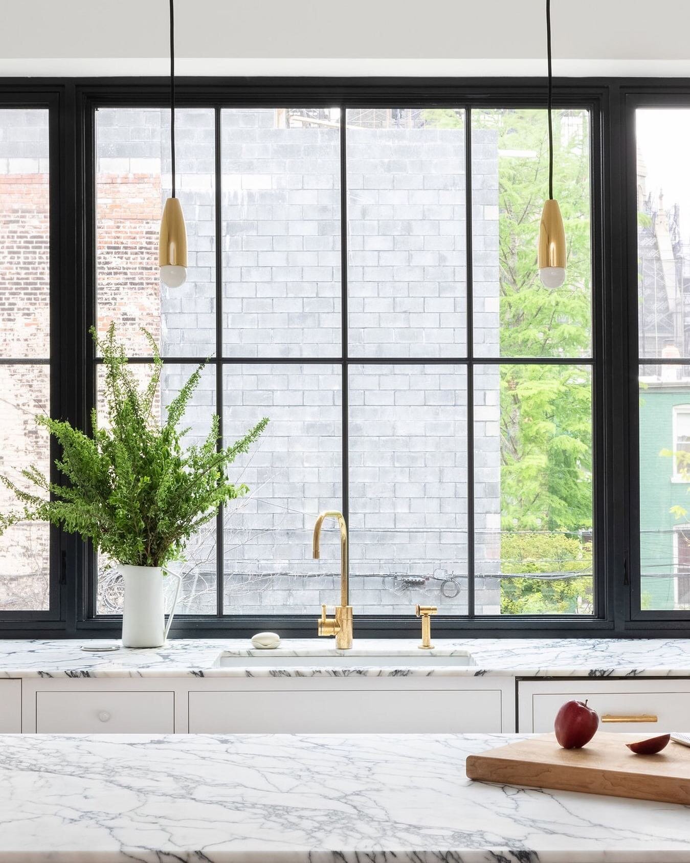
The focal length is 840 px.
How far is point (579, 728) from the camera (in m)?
1.48
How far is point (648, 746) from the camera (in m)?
1.47
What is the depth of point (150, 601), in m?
2.76
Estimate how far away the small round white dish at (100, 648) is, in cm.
277.5
